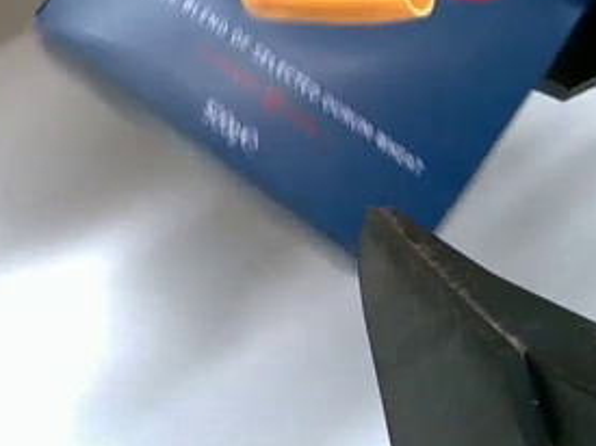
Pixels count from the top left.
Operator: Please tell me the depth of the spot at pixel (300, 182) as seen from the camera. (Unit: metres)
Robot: 0.263 m
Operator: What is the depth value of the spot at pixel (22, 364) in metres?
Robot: 0.502 m
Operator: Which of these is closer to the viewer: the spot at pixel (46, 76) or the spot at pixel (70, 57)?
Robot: the spot at pixel (70, 57)
